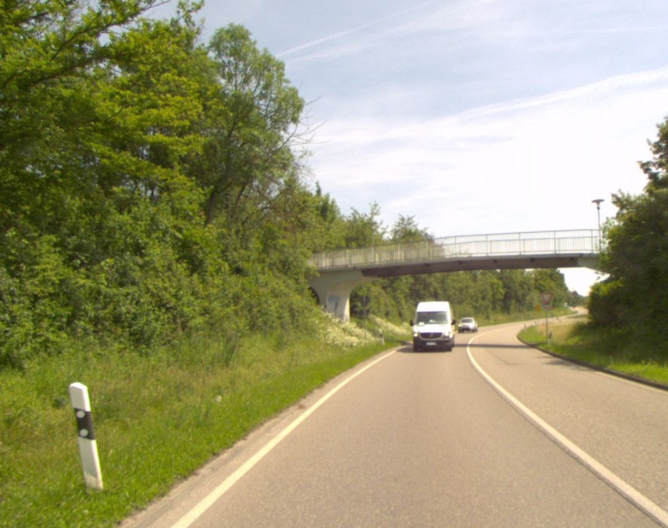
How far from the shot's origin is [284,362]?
17.5 meters

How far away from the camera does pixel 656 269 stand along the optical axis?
2034 centimetres

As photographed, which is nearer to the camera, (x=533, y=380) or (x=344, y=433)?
(x=344, y=433)

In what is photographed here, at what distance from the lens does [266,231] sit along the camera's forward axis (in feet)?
76.3

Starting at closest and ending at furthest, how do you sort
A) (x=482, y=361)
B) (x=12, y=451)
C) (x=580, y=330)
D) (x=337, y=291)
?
(x=12, y=451)
(x=482, y=361)
(x=580, y=330)
(x=337, y=291)

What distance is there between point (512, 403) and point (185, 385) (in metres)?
6.33

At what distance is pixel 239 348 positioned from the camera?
53.6ft

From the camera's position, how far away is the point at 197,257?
16507mm

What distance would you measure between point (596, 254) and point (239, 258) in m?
19.1

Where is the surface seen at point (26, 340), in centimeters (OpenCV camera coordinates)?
(-461, 122, 869)

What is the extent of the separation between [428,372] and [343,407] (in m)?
6.13

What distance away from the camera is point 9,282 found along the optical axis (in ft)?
30.9

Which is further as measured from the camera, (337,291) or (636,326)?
(337,291)

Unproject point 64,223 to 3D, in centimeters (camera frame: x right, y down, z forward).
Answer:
(-531, -72, 1167)

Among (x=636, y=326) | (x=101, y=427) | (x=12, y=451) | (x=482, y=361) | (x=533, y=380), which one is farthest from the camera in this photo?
(x=636, y=326)

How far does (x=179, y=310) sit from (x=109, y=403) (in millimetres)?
5865

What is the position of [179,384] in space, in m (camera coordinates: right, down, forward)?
(-2.97, 2.40, 10.73)

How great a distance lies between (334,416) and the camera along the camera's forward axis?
9.35m

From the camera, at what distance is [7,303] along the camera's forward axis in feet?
30.0

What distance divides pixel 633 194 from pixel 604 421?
1691cm

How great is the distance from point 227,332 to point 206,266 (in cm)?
217

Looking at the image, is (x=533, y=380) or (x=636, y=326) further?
(x=636, y=326)

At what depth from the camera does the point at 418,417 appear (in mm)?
8586
